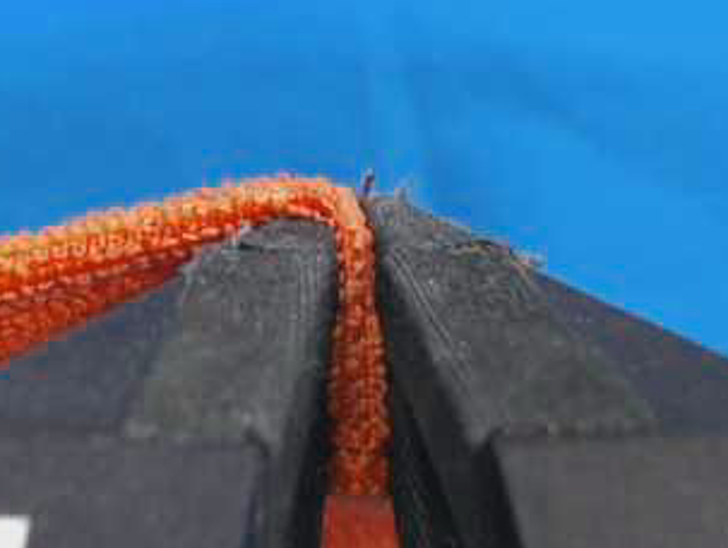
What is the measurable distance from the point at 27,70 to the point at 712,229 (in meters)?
0.170

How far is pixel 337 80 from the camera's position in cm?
37.4

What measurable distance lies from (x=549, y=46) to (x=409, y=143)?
0.044 metres

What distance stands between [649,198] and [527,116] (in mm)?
35

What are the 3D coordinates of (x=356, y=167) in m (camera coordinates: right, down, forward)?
(-0.002, -0.025, 0.362)

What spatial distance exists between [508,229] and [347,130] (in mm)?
46

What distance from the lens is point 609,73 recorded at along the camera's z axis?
0.373 metres

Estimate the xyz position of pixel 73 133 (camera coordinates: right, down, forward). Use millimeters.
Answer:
(-71, -34, 368)

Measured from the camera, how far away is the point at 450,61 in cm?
37.6

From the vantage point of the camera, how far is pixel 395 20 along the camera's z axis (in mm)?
382

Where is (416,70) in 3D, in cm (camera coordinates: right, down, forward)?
(1.3, -5.0, 37.5)

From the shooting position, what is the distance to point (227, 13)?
38.3 cm

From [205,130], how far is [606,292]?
0.103 metres

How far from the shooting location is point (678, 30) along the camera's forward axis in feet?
1.242

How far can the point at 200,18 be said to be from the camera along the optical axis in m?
0.383

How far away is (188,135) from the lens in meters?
0.368

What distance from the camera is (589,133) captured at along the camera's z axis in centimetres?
36.6
